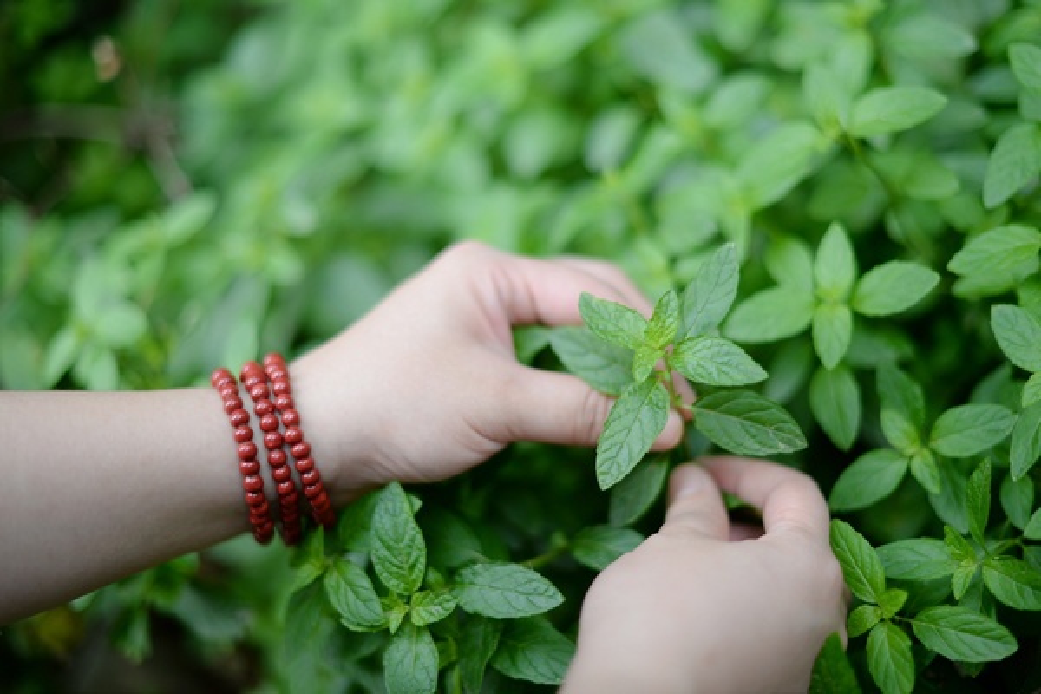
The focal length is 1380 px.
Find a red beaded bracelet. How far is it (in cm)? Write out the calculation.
Position in the image: (274, 451)
Edges: (252, 361), (297, 542)
Size in pixels = √((297 - 252)² + (542 - 361)²) = 187 px
Actual size ≈ 6.9 cm
Distance = focal length · actual size / size in pixels = 1380 · 6.9 / 187 = 50.9 cm
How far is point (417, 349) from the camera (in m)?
0.508
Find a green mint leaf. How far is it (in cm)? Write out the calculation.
Position in the image: (746, 424)
Edges: (694, 408), (805, 439)
Size in pixels = √((805 - 694)² + (439 - 408)²) = 115 px
Actual size ≈ 4.0 cm
Distance = focal length · actual size / size in pixels = 1380 · 4.0 / 115 = 48.0 cm
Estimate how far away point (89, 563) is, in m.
0.489
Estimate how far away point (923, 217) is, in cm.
56.8
